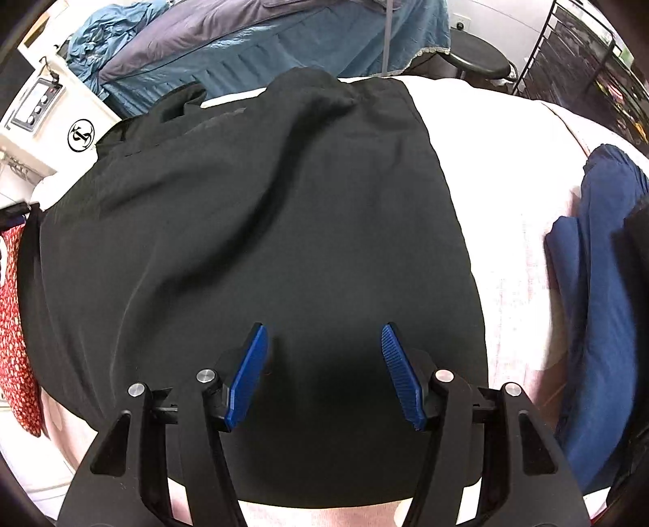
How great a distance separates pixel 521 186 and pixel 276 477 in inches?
12.46

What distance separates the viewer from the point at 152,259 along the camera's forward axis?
0.495 ft

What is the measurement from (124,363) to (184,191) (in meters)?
0.138

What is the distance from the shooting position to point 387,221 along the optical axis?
6.07 inches

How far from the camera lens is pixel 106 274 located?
15.8 cm

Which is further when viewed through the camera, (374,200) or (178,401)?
(374,200)

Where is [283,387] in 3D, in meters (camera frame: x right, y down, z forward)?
(-0.021, 0.070, 0.133)

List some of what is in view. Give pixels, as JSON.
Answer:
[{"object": "blue garment", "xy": [596, 284]}]

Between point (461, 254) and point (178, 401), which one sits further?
point (461, 254)

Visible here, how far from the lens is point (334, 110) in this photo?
17.1cm

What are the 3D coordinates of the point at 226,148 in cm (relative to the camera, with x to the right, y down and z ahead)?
(-7.1, -8.9, 16.5)

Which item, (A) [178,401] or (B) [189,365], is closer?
(A) [178,401]

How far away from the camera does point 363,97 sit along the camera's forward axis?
182 millimetres

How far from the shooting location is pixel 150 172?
0.547 ft

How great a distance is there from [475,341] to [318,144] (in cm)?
17.3

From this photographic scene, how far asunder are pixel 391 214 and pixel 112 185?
0.241m

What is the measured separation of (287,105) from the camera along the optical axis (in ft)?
0.536

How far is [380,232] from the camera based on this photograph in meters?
0.153
